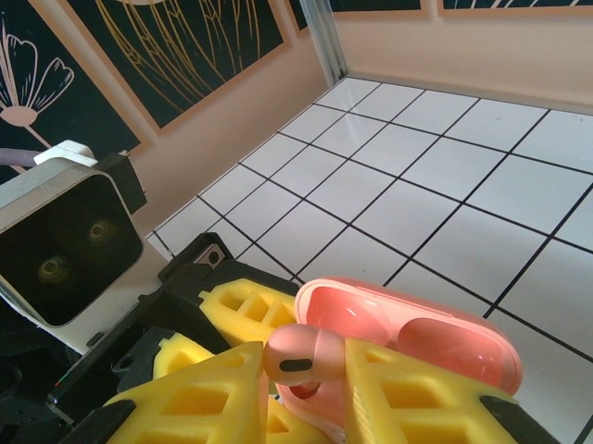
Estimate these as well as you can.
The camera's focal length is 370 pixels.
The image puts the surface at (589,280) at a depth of 33 cm.
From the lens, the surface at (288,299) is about 13 cm away.
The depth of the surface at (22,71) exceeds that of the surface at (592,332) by 22 cm.
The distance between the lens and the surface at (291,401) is 10 cm.
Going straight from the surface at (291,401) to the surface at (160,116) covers 66 cm.
